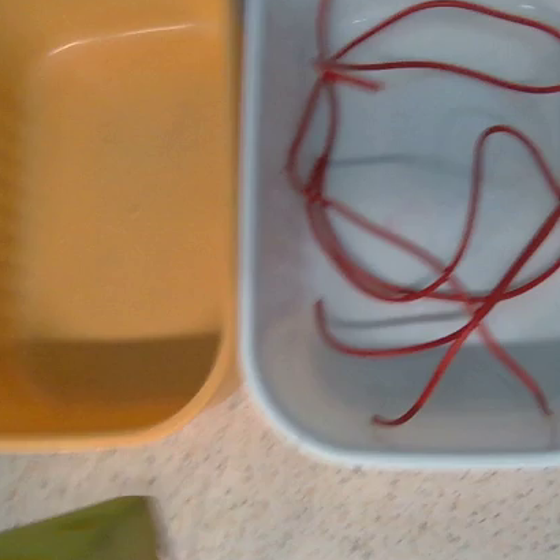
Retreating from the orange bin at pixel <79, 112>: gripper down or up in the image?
down
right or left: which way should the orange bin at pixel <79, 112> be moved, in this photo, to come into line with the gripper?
right
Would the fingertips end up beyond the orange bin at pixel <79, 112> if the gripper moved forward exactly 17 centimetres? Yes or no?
no
